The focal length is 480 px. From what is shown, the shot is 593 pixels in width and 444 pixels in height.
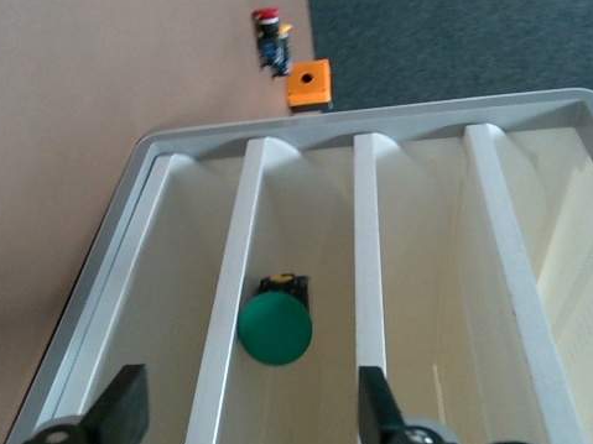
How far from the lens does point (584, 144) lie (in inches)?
11.06

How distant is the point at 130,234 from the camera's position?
277 millimetres

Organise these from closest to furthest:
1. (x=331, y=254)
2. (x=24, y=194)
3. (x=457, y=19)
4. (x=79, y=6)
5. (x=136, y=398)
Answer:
(x=136, y=398) < (x=24, y=194) < (x=79, y=6) < (x=331, y=254) < (x=457, y=19)

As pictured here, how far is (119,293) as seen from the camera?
9.86 inches

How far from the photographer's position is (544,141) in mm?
298

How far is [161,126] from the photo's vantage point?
0.364 meters

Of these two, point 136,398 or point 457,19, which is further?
point 457,19

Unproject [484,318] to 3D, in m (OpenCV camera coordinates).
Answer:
(0.103, 0.053, 0.265)

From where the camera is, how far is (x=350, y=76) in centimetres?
183.3

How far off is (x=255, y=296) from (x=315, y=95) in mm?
682

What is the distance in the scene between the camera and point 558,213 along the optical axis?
329 mm

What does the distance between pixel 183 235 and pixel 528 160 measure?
0.232 m

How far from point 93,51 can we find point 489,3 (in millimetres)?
1707

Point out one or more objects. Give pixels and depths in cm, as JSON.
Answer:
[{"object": "green button", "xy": [275, 329], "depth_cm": 24.5}]

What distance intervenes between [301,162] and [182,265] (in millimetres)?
108

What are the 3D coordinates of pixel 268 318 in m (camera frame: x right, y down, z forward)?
(-0.015, 0.049, 0.245)

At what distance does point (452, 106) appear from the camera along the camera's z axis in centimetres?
29.2

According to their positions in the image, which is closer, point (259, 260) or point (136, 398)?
point (136, 398)
